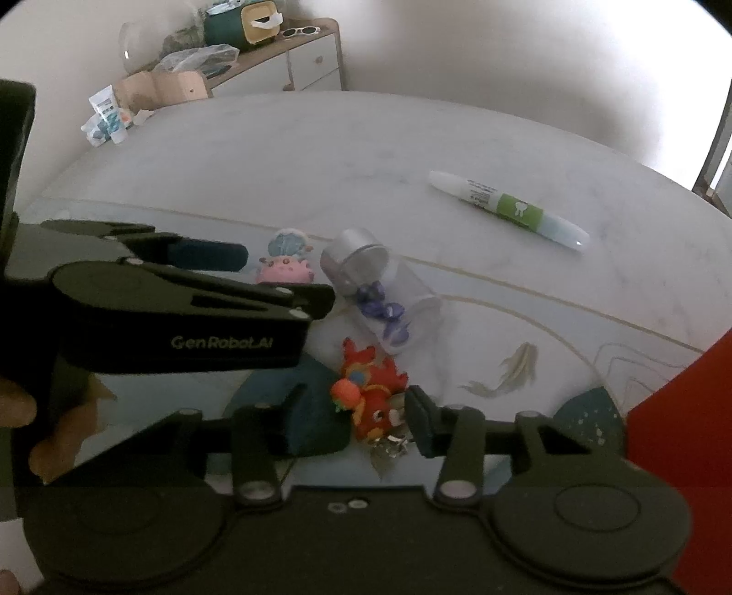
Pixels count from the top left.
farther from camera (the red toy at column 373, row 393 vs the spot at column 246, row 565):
the red toy at column 373, row 393
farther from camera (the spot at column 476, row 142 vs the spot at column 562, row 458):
the spot at column 476, row 142
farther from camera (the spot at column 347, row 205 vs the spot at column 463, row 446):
the spot at column 347, row 205
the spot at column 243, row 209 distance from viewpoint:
26 centimetres
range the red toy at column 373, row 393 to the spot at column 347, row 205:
15 centimetres
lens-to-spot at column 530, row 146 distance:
28 centimetres
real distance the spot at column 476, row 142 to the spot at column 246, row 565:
35 centimetres
